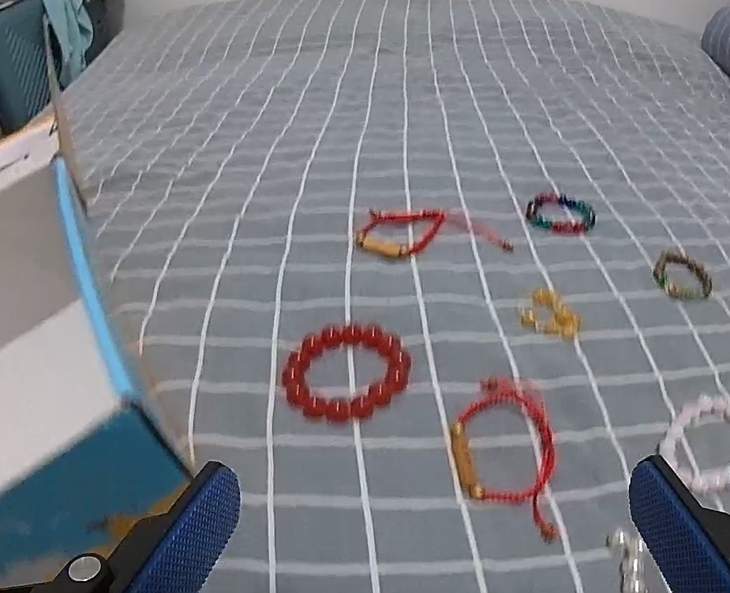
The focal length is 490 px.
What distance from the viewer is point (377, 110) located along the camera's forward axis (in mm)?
618

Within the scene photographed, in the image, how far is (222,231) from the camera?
1.342ft

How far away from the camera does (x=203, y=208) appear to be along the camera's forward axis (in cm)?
44.6

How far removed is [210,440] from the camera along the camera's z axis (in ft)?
0.85

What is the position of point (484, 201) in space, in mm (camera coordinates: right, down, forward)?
(108, -88, 431)

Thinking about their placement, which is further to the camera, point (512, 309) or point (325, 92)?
point (325, 92)

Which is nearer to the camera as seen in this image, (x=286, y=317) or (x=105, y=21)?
(x=286, y=317)

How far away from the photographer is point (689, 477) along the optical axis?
0.22 meters

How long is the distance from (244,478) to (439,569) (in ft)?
0.37

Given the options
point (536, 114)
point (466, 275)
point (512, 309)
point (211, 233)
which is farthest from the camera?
point (536, 114)

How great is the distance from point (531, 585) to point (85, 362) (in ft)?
1.03

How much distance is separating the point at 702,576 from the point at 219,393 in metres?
0.27

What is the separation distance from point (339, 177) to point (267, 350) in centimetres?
22.8

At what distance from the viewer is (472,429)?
26.1cm

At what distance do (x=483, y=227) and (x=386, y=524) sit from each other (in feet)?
0.86

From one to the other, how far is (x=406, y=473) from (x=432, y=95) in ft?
1.87

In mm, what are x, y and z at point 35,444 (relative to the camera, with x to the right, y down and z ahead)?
(-222, 90, 256)

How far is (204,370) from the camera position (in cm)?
29.6

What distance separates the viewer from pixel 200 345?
0.31 meters

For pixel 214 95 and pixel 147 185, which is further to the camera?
pixel 214 95

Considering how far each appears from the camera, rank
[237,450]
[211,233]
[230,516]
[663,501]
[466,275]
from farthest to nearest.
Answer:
1. [211,233]
2. [466,275]
3. [237,450]
4. [230,516]
5. [663,501]

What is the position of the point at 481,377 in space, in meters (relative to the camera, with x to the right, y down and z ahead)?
(0.070, 0.048, 0.284)

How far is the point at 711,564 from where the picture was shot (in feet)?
0.19
